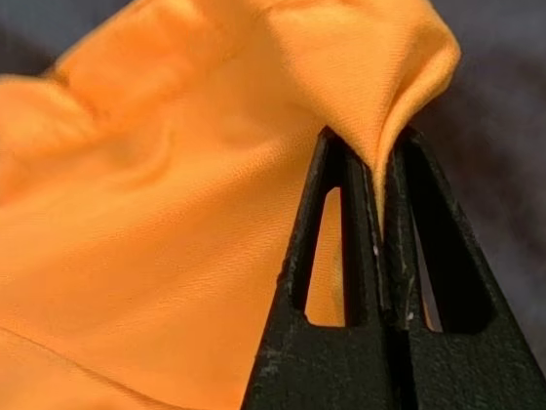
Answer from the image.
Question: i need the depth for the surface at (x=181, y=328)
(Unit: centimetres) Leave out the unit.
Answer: 15.7

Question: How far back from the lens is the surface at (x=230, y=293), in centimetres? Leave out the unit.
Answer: 15.2

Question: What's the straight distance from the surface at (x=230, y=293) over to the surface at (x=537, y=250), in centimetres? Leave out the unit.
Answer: 7.4

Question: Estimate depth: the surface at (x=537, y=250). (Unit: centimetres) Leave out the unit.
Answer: 14.9

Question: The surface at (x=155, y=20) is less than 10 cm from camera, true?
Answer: No.

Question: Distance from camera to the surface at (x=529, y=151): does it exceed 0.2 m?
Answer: No.

